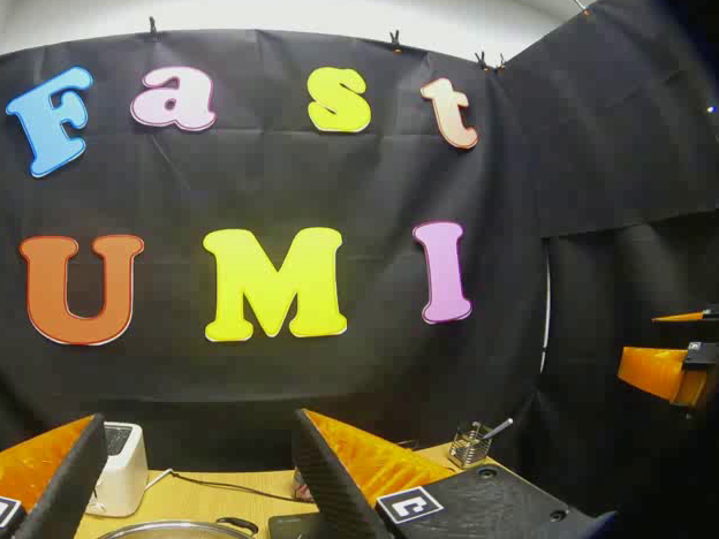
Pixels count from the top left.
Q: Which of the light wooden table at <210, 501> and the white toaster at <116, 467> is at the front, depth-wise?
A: the white toaster
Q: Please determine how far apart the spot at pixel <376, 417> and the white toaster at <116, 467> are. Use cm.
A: about 63.1 cm
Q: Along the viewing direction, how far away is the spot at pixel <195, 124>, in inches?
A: about 28.9 in
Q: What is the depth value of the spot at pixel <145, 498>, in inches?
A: about 19.6 in
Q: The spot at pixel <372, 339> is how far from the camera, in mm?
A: about 882 mm
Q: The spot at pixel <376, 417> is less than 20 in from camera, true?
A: no
